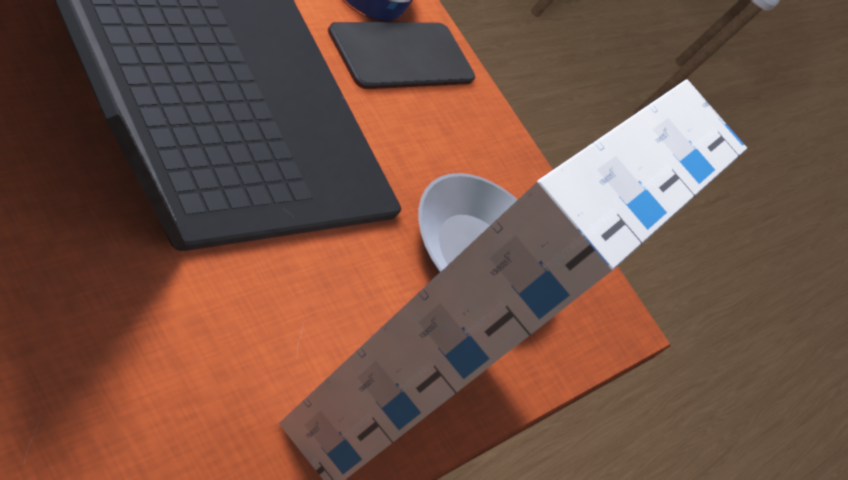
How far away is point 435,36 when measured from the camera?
40.99 inches

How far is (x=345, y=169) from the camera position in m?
0.866

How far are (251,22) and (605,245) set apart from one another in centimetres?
47.8

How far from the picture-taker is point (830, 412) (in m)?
2.570

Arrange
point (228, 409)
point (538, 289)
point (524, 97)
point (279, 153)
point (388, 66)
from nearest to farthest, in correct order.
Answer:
point (538, 289), point (228, 409), point (279, 153), point (388, 66), point (524, 97)

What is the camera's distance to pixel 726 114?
10.168 ft

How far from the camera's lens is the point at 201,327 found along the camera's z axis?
0.725 m

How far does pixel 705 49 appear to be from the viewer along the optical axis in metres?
2.644

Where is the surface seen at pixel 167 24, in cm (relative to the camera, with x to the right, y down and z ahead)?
(-20.1, -16.9, 84.5)

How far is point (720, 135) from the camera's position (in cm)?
64.9

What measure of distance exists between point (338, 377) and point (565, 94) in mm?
2115

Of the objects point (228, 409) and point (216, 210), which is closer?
point (228, 409)

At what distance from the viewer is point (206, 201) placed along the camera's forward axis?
76.9 cm

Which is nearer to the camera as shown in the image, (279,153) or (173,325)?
(173,325)

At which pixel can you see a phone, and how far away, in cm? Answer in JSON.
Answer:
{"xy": [400, 54], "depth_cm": 99.5}

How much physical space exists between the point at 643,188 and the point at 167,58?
417 mm

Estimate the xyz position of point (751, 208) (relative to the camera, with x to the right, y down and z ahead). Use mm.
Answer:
(878, -84, 2888)

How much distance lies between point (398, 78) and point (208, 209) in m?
0.275
